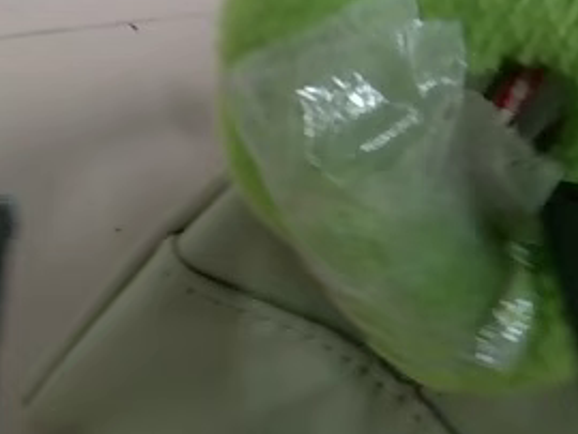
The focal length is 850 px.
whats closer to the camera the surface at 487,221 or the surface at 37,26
I'd say the surface at 487,221.
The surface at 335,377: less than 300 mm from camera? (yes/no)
yes
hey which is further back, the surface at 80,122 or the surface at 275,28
The surface at 80,122, it's more distant.
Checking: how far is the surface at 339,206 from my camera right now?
It's about 96 mm away.
